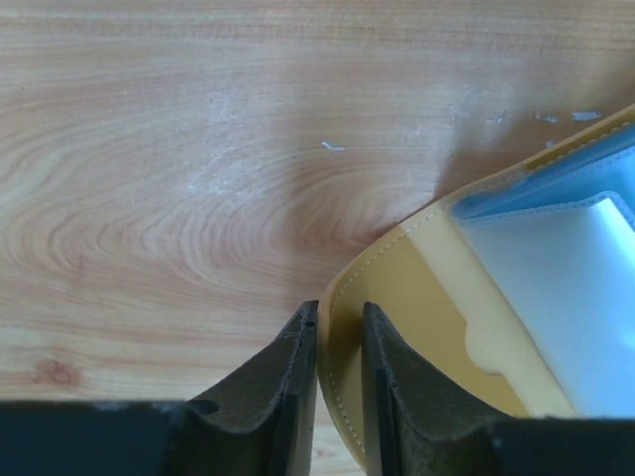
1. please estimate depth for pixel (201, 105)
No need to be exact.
Pixel (201, 105) lies at roughly 149 mm from the camera.
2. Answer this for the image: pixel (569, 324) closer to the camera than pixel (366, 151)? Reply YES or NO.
YES.
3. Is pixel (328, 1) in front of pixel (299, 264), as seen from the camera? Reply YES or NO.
YES.
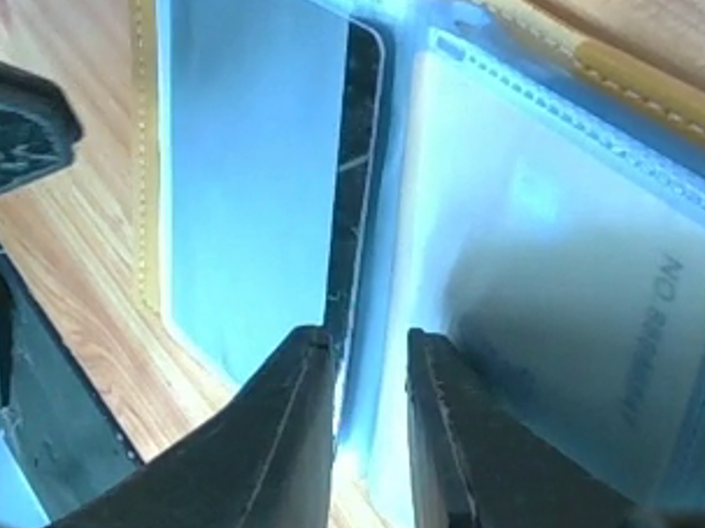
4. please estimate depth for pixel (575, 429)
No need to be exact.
Pixel (575, 429) lies at roughly 128 mm from the camera.
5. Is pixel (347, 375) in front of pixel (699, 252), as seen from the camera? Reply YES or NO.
NO.
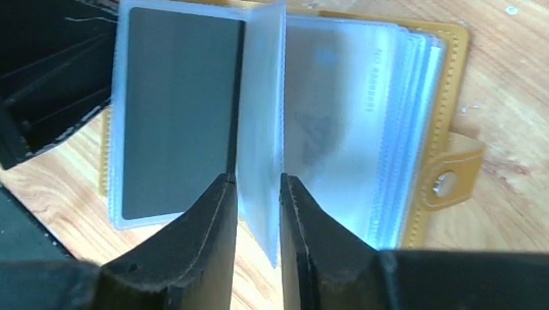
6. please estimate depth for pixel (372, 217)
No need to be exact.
Pixel (372, 217) lies at roughly 189 mm from the camera.
